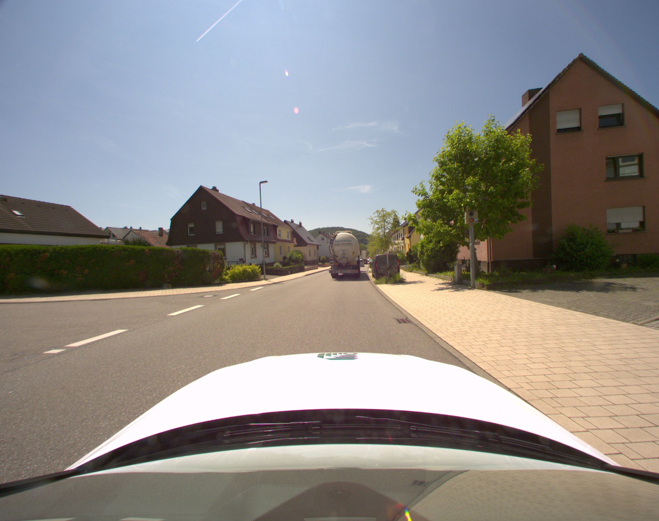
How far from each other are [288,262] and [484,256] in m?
23.7

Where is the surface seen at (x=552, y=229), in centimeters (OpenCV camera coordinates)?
(1187, -161, 1343)

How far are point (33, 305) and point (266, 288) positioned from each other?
916cm

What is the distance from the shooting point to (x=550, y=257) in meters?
13.4

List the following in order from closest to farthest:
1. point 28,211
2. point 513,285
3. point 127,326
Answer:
point 127,326, point 513,285, point 28,211

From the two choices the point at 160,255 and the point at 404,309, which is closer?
the point at 404,309

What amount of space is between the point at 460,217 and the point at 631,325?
7442 mm

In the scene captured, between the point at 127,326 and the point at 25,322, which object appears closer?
the point at 127,326

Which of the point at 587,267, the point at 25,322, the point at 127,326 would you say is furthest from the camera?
the point at 587,267

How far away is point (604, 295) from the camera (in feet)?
23.8

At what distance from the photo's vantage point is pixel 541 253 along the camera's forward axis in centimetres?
1354

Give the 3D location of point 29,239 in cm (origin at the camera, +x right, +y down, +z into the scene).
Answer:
(-2769, -172, 2242)

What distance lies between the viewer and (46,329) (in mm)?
6004

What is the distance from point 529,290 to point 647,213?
34.5 ft

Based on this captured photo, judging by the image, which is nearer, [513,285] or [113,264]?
[513,285]

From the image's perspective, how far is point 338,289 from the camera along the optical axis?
42.9 feet

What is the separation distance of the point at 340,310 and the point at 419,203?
8.85m

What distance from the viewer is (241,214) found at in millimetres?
27767

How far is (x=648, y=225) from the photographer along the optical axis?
505 inches

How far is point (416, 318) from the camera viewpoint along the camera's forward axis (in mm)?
6255

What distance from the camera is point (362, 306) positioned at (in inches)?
319

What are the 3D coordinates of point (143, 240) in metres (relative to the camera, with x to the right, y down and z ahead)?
(-26.32, -2.51, 33.96)

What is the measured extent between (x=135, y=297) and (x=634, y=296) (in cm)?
1791
